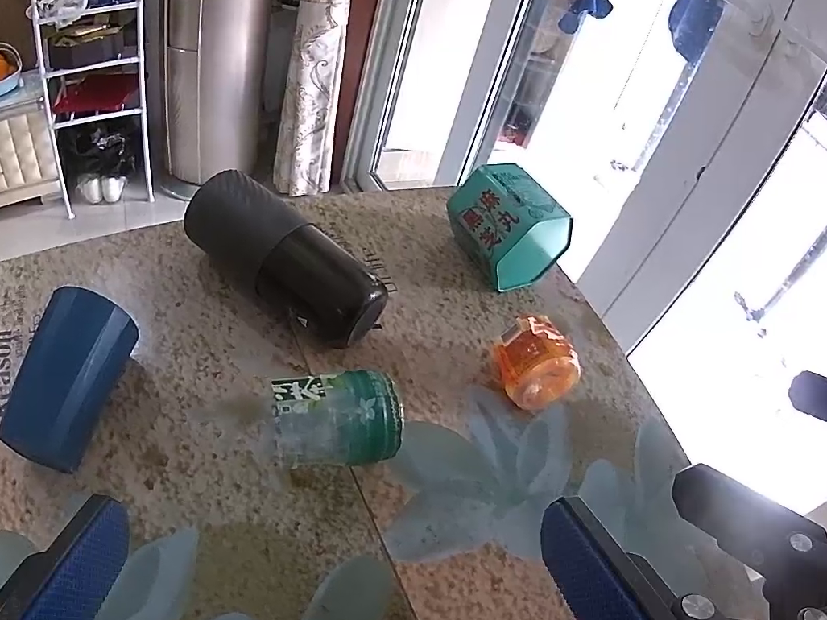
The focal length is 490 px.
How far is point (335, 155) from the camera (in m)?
1.707
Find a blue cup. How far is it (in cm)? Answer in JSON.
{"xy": [68, 380], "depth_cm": 29.0}
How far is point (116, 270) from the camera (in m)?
0.421
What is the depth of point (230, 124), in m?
1.493
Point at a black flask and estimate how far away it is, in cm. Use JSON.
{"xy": [285, 259], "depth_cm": 36.8}
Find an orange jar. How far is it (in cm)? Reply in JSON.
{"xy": [539, 361], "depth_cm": 35.9}
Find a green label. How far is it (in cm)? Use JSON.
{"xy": [341, 418], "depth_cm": 30.2}
